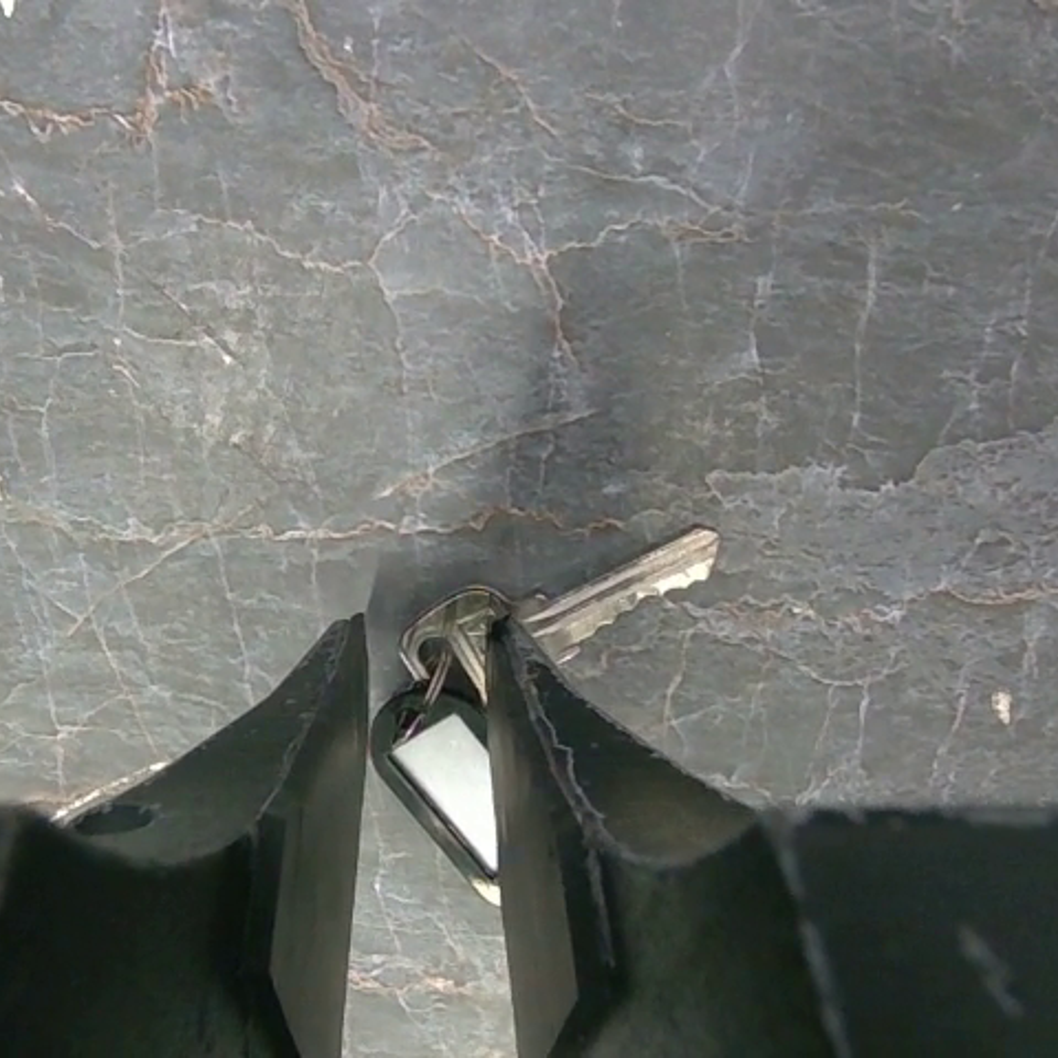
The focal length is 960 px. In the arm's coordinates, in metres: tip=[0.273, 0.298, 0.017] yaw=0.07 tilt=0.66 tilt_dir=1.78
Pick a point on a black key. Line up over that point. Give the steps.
Black key: at (441, 776)
Spot straight below the gripper: (431, 624)
Error right in the image ≈ 0.002 m
Error up in the image ≈ -0.028 m
Image right, in the arm's axes = (cos(yaw), sin(yaw)) = (cos(0.07), sin(0.07)) = (0.998, 0.070)
Image up, in the arm's axes = (-sin(yaw), cos(yaw)) = (-0.070, 0.998)
Move = error right × image right + error up × image up = 0.002 × (0.998, 0.070) + (-0.028) × (-0.070, 0.998) = (0.004, -0.028) m
New position = tip + move = (0.273, 0.298) + (0.004, -0.028) = (0.277, 0.270) m
Length of the move = √(0.004² + (-0.028)²) = 0.028 m
Lined up to begin with (within 0.02 m)? 0.028 ≥ 0.02, so no
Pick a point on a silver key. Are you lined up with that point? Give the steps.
Silver key: at (620, 583)
Spot straight below the gripper: (431, 624)
Error right in the image ≈ 0.031 m
Error up in the image ≈ 0.008 m
Image right, in the arm's axes = (cos(yaw), sin(yaw)) = (cos(0.07), sin(0.07)) = (0.998, 0.070)
Image up, in the arm's axes = (-sin(yaw), cos(yaw)) = (-0.070, 0.998)
Move = error right × image right + error up × image up = 0.031 × (0.998, 0.070) + 0.008 × (-0.070, 0.998) = (0.030, 0.010) m
New position = tip + move = (0.273, 0.298) + (0.030, 0.010) = (0.303, 0.308) m
Length of the move = √(0.030² + 0.010²) = 0.032 m
Lined up (within 0.02 m)? 0.032 ≥ 0.02, so no
